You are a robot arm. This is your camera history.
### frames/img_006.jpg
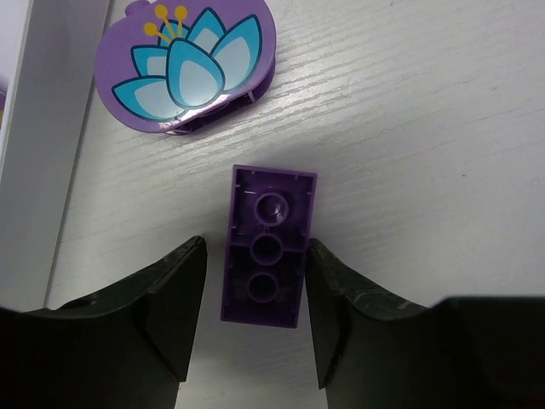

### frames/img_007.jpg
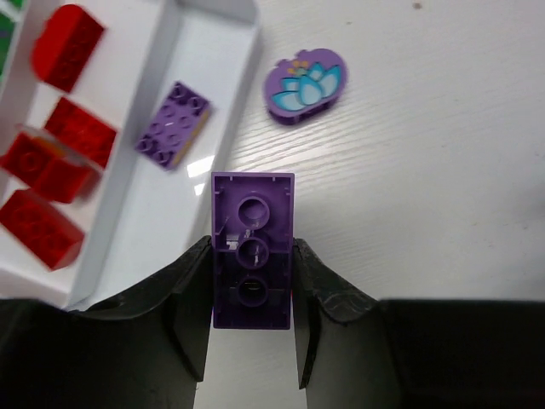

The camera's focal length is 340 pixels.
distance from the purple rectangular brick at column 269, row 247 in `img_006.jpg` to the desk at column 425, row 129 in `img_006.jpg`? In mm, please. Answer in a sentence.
The actual distance between the purple rectangular brick at column 269, row 247 in `img_006.jpg` and the desk at column 425, row 129 in `img_006.jpg` is close to 84 mm.
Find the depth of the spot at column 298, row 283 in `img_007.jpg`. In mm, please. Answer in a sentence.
The spot at column 298, row 283 in `img_007.jpg` lies at roughly 106 mm from the camera.
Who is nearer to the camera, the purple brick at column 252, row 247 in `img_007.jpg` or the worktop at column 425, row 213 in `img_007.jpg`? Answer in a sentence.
The nearer to the camera, of the purple brick at column 252, row 247 in `img_007.jpg` and the worktop at column 425, row 213 in `img_007.jpg`, is the purple brick.
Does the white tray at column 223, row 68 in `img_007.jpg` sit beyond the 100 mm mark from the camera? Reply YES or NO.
YES
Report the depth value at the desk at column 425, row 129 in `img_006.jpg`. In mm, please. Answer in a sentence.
The range from the camera to the desk at column 425, row 129 in `img_006.jpg` is 142 mm.
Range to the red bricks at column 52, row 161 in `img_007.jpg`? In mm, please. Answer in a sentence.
The red bricks at column 52, row 161 in `img_007.jpg` lies at roughly 236 mm from the camera.
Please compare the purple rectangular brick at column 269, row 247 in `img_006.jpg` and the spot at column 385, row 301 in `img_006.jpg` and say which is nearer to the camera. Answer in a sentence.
From the camera's viewpoint, the closer of the purple rectangular brick at column 269, row 247 in `img_006.jpg` and the spot at column 385, row 301 in `img_006.jpg` is the spot at column 385, row 301 in `img_006.jpg`.
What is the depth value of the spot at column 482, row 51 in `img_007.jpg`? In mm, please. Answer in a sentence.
Looking through the camera, the spot at column 482, row 51 in `img_007.jpg` is about 263 mm away.
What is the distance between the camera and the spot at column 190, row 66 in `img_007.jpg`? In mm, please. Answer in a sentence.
Along the camera's viewing axis, the spot at column 190, row 66 in `img_007.jpg` is 273 mm out.
